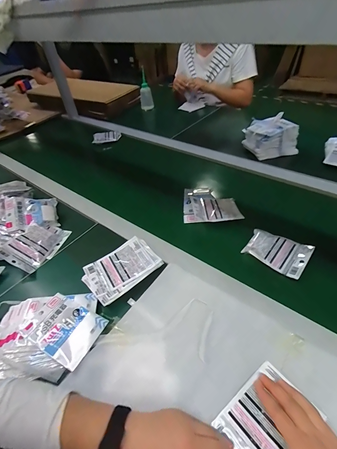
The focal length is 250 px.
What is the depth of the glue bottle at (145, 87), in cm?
127.3
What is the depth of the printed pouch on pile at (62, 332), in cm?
47.2
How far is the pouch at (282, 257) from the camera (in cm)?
56.6
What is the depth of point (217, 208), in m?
0.690
